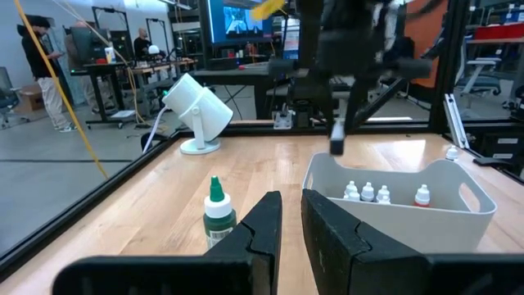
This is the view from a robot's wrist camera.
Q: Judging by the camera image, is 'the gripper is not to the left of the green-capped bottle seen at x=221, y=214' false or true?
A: true
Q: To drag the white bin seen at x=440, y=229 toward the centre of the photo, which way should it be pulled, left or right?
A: left
